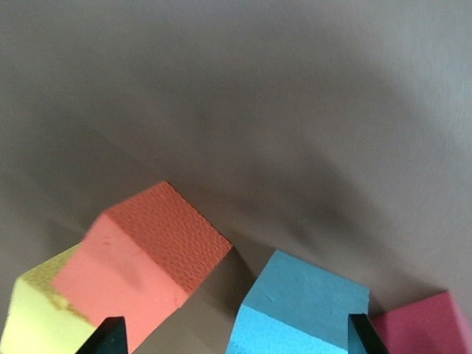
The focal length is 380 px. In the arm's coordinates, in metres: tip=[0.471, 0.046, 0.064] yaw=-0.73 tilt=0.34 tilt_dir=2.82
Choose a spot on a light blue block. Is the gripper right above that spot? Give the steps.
Light blue block: pixel (290, 345)
Going straight down, the gripper lands at: (242, 313)
Offset right in the picture ≈ 0.022 m
Offset up in the picture ≈ -0.011 m
Picture right, in the arm's axes = (cos(yaw), sin(yaw)) = (cos(-0.73), sin(-0.73)) = (0.745, -0.667)
Picture up, in the arm's axes = (-sin(yaw), cos(yaw)) = (0.667, 0.745)
Move = offset right × picture right + offset up × picture up = 0.022 × (0.745, -0.667) + (-0.011) × (0.667, 0.745) = (0.009, -0.023) m
Goal = tip + move = (0.471, 0.046) + (0.009, -0.023) = (0.480, 0.023) m
Length of the move = √(0.009² + (-0.023)²) = 0.025 m
Lined up (within 0.02 m)? 0.025 ≥ 0.02, so no
